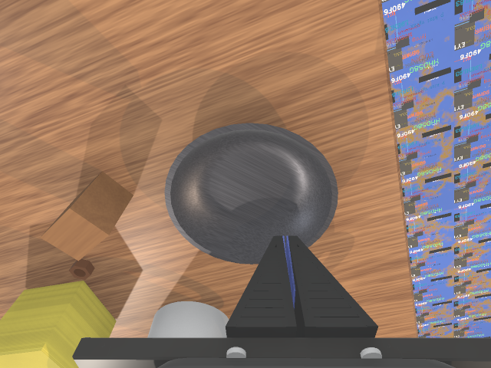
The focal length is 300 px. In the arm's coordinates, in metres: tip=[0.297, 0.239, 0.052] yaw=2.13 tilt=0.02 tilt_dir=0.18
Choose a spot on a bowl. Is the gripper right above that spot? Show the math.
Bowl: pixel (249, 191)
Going straight down, the gripper lands at: (277, 184)
Error right in the picture: about -0.016 m
Error up in the picture: about -0.004 m
Picture right, in the arm's axes = (cos(yaw), sin(yaw)) = (cos(2.13), sin(2.13)) = (-0.531, 0.848)
Picture up, in the arm's axes = (-sin(yaw), cos(yaw)) = (-0.848, -0.531)
Move = error right * picture right + error up * picture up = -0.016 * (-0.531, 0.848) + (-0.004) * (-0.848, -0.531) = (0.012, -0.011) m
Goal = tip + move = (0.297, 0.239) + (0.012, -0.011) = (0.309, 0.228) m
Distance to move = sqrt(0.012^2 + (-0.011)^2) = 0.016 m
Lined up (within 0.02 m)? 0.016 < 0.02, so yes
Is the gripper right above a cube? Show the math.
Cube: pixel (51, 326)
Going straight down, the gripper lands at: (277, 184)
Error right in the picture: about -0.145 m
Error up in the picture: about -0.084 m
Picture right, in the arm's axes = (cos(yaw), sin(yaw)) = (cos(2.13), sin(2.13)) = (-0.531, 0.848)
Picture up, in the arm's axes = (-sin(yaw), cos(yaw)) = (-0.848, -0.531)
Move = error right * picture right + error up * picture up = -0.145 * (-0.531, 0.848) + (-0.084) * (-0.848, -0.531) = (0.148, -0.078) m
Goal = tip + move = (0.297, 0.239) + (0.148, -0.078) = (0.445, 0.161) m
Distance to move = sqrt(0.148^2 + (-0.078)^2) = 0.167 m
Lined up (within 0.02 m)? 0.167 >= 0.02, so no
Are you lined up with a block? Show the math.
Block: pixel (89, 217)
Going straight down, the gripper lands at: (277, 184)
Error right in the picture: about -0.093 m
Error up in the picture: about 0.002 m
Picture right, in the arm's axes = (cos(yaw), sin(yaw)) = (cos(2.13), sin(2.13)) = (-0.531, 0.848)
Picture up, in the arm's axes = (-sin(yaw), cos(yaw)) = (-0.848, -0.531)
Move = error right * picture right + error up * picture up = -0.093 * (-0.531, 0.848) + 0.002 * (-0.848, -0.531) = (0.048, -0.080) m
Goal = tip + move = (0.297, 0.239) + (0.048, -0.080) = (0.345, 0.159) m
Distance to move = sqrt(0.048^2 + (-0.080)^2) = 0.093 m
Lined up (within 0.02 m)? 0.093 >= 0.02, so no
